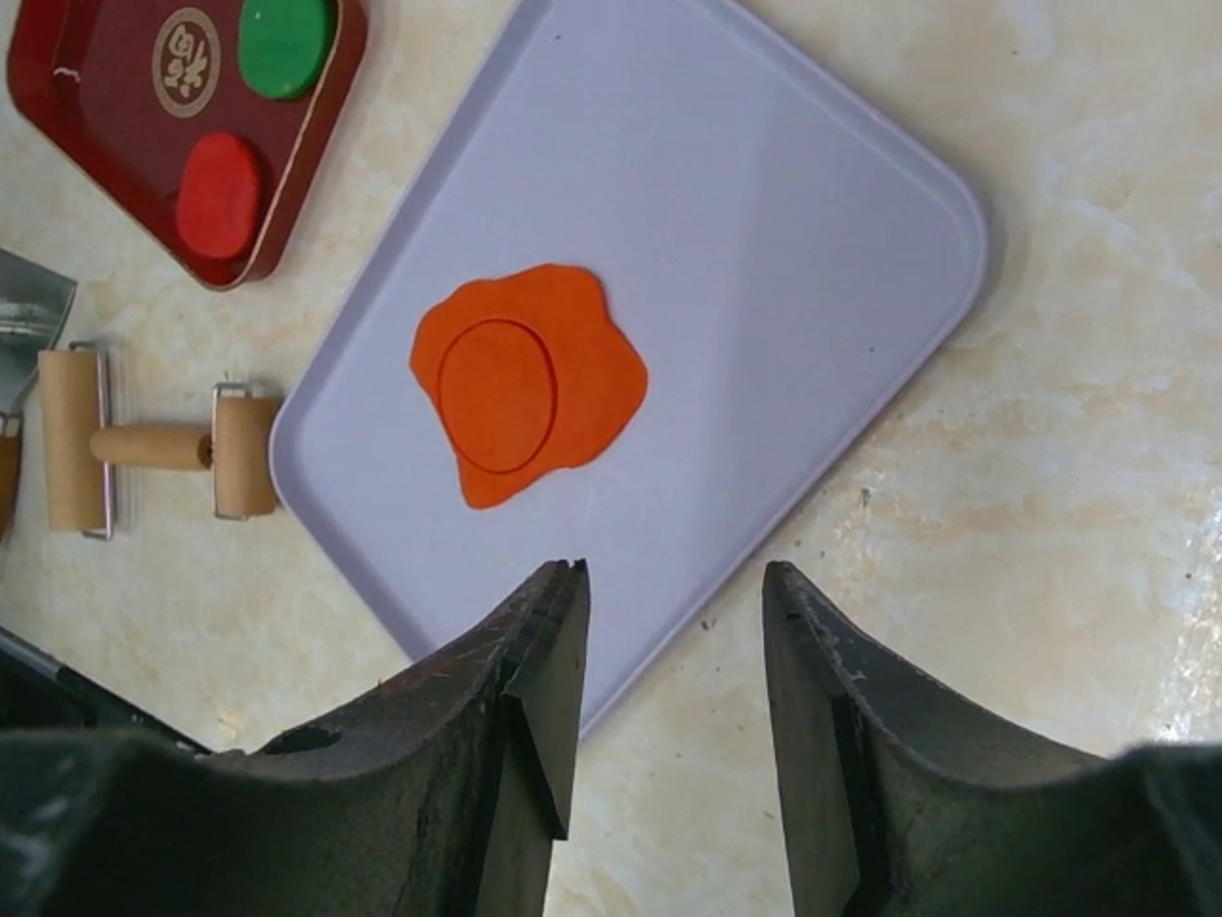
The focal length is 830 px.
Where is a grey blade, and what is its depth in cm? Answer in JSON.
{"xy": [31, 291], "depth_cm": 51.4}
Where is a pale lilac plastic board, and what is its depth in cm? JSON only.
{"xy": [659, 157], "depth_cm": 32.5}
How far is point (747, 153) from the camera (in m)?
0.31
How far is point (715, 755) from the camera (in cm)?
33.8
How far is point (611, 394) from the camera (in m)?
0.34
